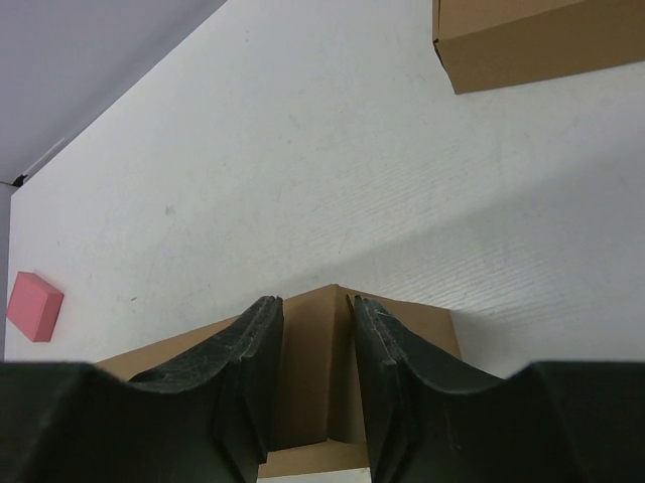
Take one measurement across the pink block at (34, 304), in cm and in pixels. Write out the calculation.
Actual size ≈ 9.3 cm
Edge pixels: (25, 335), (42, 280)
Size in pixels = √((42 − 25)² + (335 − 280)²) = 58 px
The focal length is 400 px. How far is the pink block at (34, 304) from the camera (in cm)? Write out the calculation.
Depth = focal length × actual size / size in pixels = 400 × 9.3 / 58 = 64.1 cm
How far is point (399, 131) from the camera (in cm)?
36.3
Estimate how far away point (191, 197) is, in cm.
50.7
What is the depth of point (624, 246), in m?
0.256
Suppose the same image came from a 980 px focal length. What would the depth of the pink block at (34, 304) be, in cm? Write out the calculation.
Depth = focal length × actual size / size in pixels = 980 × 9.3 / 58 = 157.1 cm
